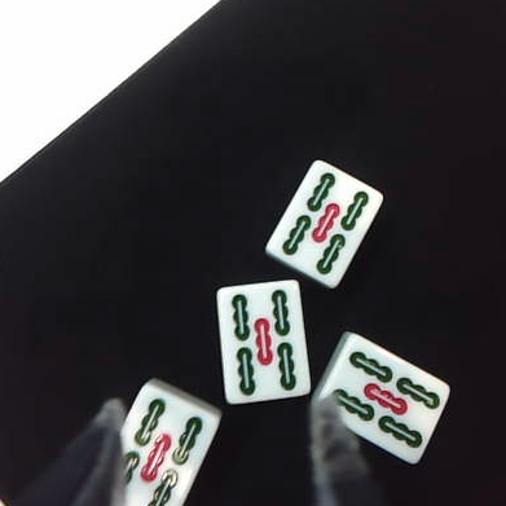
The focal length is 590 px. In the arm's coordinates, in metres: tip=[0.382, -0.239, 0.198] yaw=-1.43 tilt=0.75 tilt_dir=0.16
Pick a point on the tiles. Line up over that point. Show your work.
Tiles: at (264, 342)
Where the gripper would land: (255, 385)
Error right in the image ≈ 0.003 m
Error up in the image ≈ 0.016 m
Image right, in the arm's axes = (cos(yaw), sin(yaw)) = (cos(-1.43), sin(-1.43)) = (0.140, -0.990)
Image up, in the arm's axes = (-sin(yaw), cos(yaw)) = (0.990, 0.140)
Move = error right × image right + error up × image up = 0.003 × (0.140, -0.990) + 0.016 × (0.990, 0.140) = (0.016, -0.001) m
Target = tip + move = (0.382, -0.239) + (0.016, -0.001) = (0.398, -0.240) m
Distance to move = √(0.016² + (-0.001)²) = 0.016 m
Lined up to begin with (within 0.02 m)? 0.016 < 0.02, so yes
